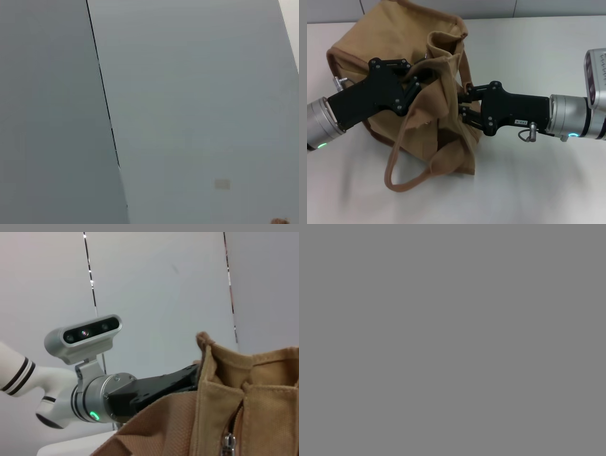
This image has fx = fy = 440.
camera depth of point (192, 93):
36.7 inches
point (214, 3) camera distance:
37.7 inches
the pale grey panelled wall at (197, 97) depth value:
36.7 inches
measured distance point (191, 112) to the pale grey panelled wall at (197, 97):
1.4 inches
